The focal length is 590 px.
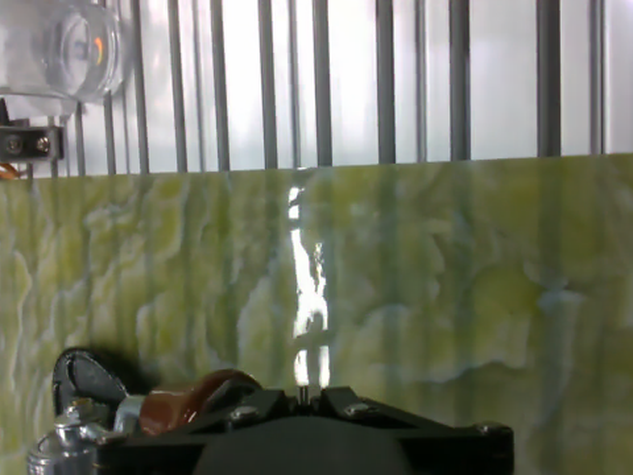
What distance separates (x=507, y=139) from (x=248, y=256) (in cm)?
17.3

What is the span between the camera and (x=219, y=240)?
1.264 ft

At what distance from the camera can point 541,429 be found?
270mm

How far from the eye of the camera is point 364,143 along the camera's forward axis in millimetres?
315

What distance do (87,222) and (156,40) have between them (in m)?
0.157

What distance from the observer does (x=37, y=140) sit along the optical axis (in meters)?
0.490

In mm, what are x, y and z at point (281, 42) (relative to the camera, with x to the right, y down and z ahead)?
(-20, -112, 343)

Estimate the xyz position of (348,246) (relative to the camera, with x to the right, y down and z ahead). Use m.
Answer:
(0.018, 0.005, 0.325)

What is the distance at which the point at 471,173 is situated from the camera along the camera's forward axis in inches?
11.02

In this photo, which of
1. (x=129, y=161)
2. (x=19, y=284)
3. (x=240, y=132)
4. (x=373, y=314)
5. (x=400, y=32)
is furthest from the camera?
(x=19, y=284)

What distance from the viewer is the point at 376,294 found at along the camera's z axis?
31.7cm

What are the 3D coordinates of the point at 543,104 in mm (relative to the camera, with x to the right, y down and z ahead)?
(99, -57, 260)

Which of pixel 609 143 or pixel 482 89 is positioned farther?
pixel 482 89

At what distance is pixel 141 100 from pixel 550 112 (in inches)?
11.10

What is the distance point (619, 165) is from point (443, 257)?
0.285ft

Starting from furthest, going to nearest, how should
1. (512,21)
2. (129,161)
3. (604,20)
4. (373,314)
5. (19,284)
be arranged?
(19,284), (129,161), (373,314), (512,21), (604,20)

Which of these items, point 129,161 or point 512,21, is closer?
point 512,21

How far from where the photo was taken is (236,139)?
371 mm

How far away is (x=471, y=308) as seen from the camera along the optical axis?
0.285 m

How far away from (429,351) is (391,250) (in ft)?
0.179

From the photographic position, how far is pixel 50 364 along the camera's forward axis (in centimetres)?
52.4

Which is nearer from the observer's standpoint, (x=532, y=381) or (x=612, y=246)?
(x=612, y=246)

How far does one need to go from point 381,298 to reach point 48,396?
36.5 cm
